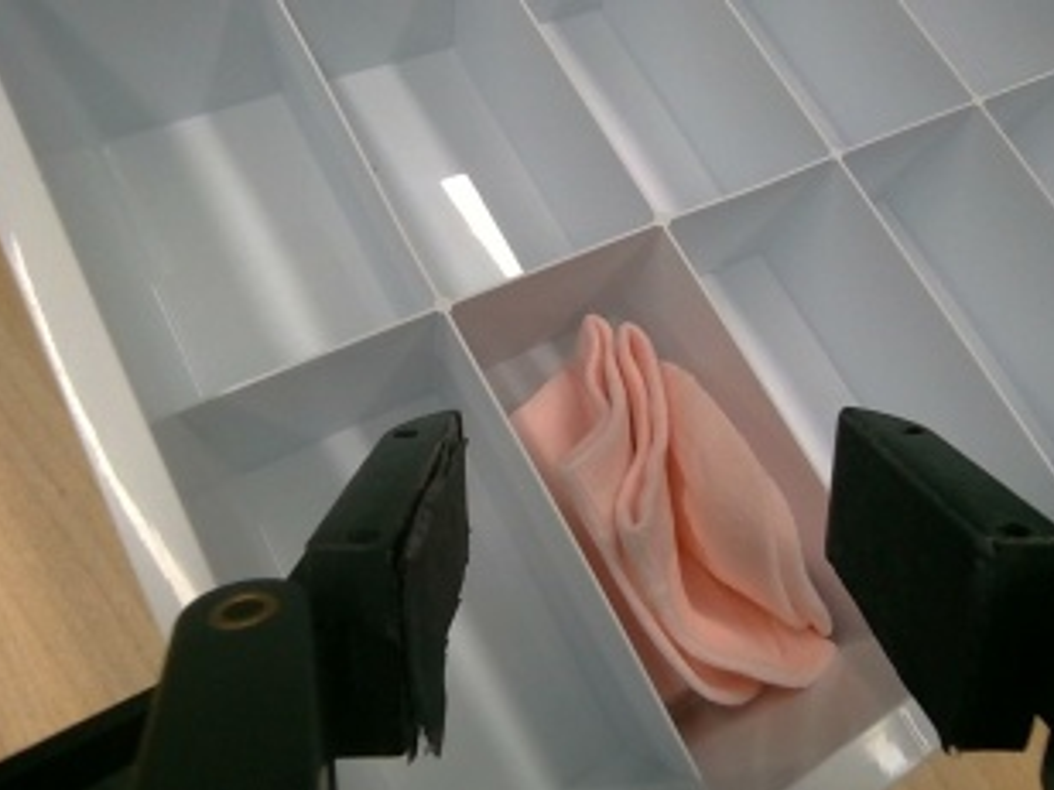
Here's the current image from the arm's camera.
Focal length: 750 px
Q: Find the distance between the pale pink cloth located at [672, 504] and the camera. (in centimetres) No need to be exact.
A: ~17 centimetres
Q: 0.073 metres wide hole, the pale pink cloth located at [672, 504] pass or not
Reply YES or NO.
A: YES
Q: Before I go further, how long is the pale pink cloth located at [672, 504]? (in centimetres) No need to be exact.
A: ~9 centimetres
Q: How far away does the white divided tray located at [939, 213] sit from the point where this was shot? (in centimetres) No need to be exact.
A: ~25 centimetres
